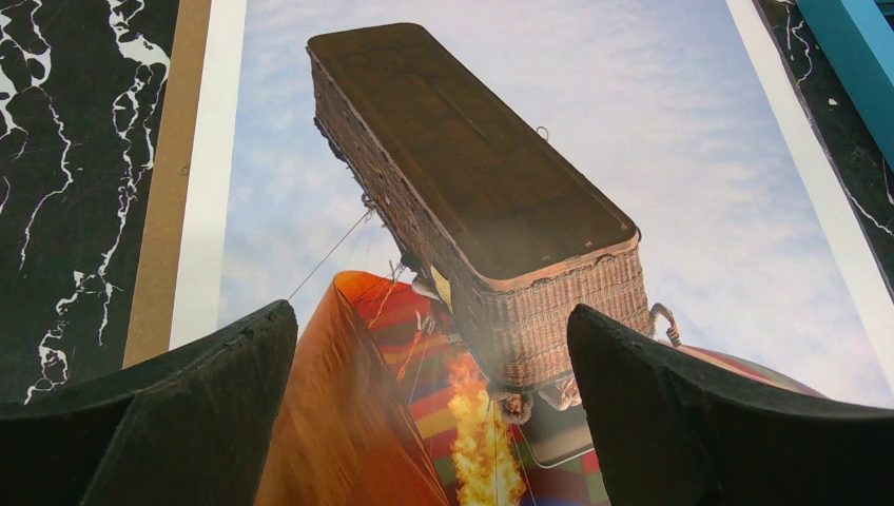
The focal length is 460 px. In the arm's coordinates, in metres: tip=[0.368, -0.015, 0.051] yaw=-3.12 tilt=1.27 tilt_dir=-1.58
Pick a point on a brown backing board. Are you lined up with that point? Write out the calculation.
Brown backing board: pixel (159, 211)
Where the gripper would land if it went straight down: (426, 333)
Error right in the image ≈ -0.113 m
Error up in the image ≈ 0.049 m
Image right, in the arm's axes = (cos(yaw), sin(yaw)) = (cos(-3.12), sin(-3.12)) = (-1.000, -0.022)
Image up, in the arm's axes = (-sin(yaw), cos(yaw)) = (0.022, -1.000)
Move = error right * image right + error up * image up = -0.113 * (-1.000, -0.022) + 0.049 * (0.022, -1.000) = (0.114, -0.047) m
Target = tip + move = (0.368, -0.015) + (0.114, -0.047) = (0.482, -0.062) m
Distance to move = sqrt(0.114^2 + (-0.047)^2) = 0.123 m
Lined up (within 0.02 m)? 0.123 >= 0.02, so no
